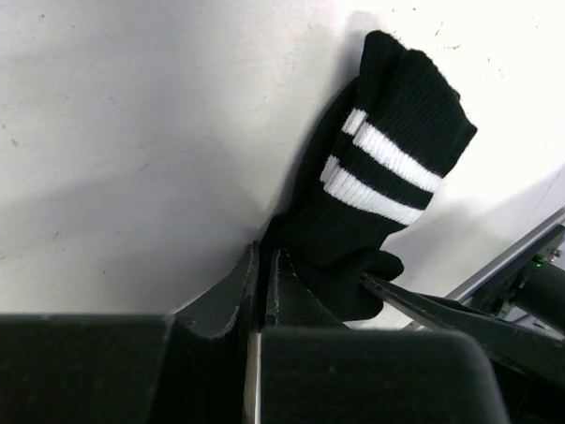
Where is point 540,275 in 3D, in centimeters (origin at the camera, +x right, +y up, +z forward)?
(28.3, -7.0, 39.9)

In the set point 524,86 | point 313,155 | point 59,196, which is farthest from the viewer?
point 524,86

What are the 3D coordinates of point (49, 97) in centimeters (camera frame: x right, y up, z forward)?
(-5.6, 2.8, 8.8)

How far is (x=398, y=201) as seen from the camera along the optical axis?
15.6 cm

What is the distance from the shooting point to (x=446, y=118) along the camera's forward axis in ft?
0.465

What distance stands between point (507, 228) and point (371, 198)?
27.2cm

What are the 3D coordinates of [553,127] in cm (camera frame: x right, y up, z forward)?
(22.6, 7.1, 30.2)

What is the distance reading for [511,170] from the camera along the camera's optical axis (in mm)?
288

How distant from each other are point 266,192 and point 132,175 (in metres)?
0.052

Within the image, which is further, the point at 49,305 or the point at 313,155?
the point at 313,155

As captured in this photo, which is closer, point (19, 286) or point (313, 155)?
point (19, 286)

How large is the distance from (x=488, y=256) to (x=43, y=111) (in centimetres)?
37.8

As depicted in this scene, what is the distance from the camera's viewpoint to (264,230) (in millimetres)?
152

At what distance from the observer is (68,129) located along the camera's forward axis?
0.305 ft

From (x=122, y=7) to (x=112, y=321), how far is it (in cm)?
8.4

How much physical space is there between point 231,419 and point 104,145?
0.076m

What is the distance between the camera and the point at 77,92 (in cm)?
9.0

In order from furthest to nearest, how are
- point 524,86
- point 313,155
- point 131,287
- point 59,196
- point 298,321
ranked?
point 524,86 > point 313,155 > point 131,287 > point 59,196 > point 298,321

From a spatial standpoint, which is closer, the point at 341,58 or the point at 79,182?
the point at 79,182

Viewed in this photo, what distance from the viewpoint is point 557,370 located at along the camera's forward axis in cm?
14.2

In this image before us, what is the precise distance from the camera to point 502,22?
0.619ft

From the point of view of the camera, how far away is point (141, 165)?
108mm
